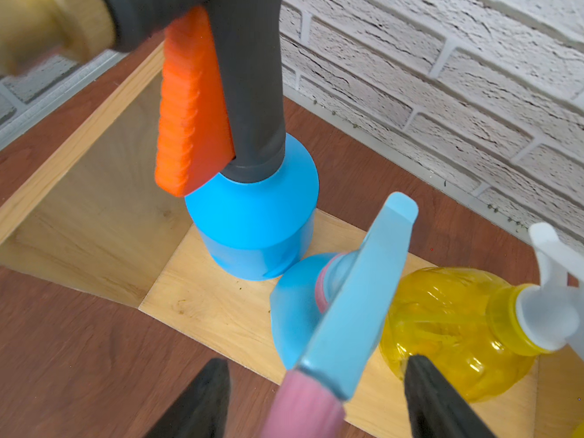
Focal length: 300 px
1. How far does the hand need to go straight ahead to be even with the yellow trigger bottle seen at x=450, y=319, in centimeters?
6.6 centimeters from the fingertips.
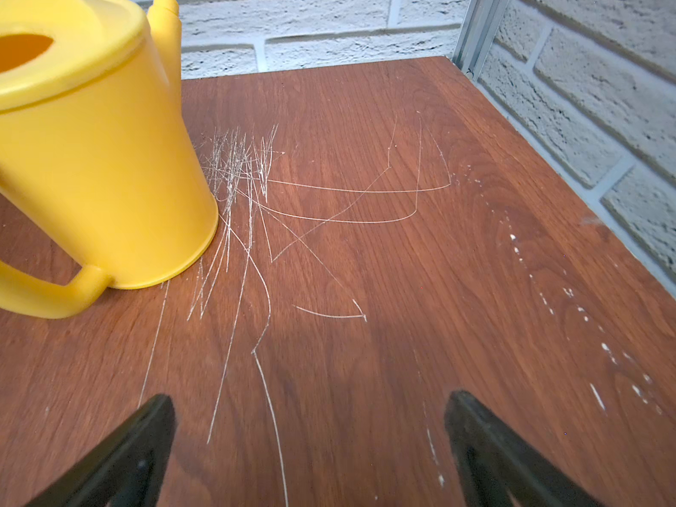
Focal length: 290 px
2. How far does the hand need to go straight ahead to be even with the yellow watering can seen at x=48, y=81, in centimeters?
5.2 centimeters from the fingertips.
